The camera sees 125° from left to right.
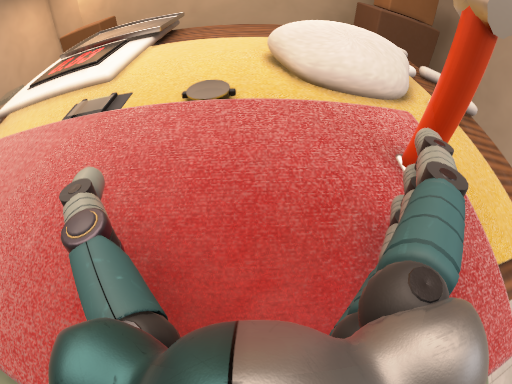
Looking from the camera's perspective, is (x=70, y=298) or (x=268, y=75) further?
(x=268, y=75)

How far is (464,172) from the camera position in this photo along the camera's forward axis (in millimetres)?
364

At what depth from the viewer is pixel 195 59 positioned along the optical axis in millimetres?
669

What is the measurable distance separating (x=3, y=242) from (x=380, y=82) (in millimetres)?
852

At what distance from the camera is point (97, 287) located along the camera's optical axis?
0.081 metres

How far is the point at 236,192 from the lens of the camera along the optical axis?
27.3 cm

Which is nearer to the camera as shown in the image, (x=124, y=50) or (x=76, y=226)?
(x=76, y=226)

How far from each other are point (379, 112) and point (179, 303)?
1.517ft

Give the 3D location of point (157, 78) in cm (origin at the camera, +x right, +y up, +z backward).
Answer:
(-28.5, 32.9, -58.2)

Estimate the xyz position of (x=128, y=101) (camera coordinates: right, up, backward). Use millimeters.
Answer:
(-323, 229, -502)

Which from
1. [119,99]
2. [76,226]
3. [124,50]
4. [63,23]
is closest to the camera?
[76,226]

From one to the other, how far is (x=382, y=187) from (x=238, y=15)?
231.3cm

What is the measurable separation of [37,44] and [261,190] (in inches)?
132.56

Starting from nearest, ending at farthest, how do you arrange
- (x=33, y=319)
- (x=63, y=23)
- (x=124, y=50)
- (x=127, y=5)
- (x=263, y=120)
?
(x=33, y=319)
(x=263, y=120)
(x=124, y=50)
(x=127, y=5)
(x=63, y=23)

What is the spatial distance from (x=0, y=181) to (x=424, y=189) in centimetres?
65.7

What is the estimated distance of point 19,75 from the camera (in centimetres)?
137.5

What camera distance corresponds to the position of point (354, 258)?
0.221 metres

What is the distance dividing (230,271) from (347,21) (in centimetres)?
260.1

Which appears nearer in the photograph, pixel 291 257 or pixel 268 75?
pixel 291 257

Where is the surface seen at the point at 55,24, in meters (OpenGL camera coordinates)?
(-2.580, 2.156, -1.643)

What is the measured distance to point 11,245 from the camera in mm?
206

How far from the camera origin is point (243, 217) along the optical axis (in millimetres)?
252

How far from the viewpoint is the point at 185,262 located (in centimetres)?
21.8
